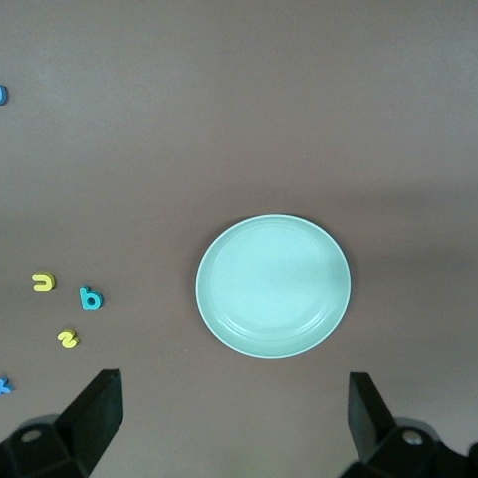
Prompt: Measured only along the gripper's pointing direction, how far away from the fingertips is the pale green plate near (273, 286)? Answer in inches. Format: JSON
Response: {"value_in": 13.8}

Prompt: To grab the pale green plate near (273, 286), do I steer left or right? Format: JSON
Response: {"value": "right"}

